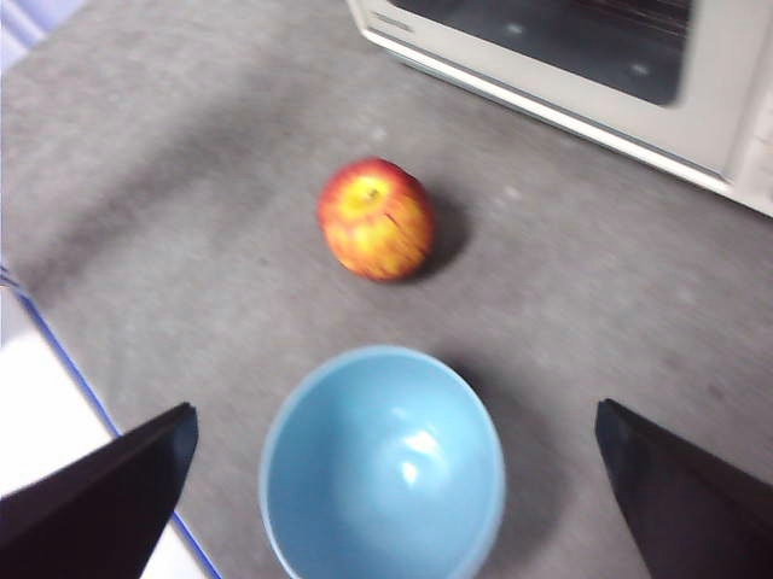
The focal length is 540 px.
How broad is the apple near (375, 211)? 68 millimeters
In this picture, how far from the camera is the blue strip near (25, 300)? 463 millimeters
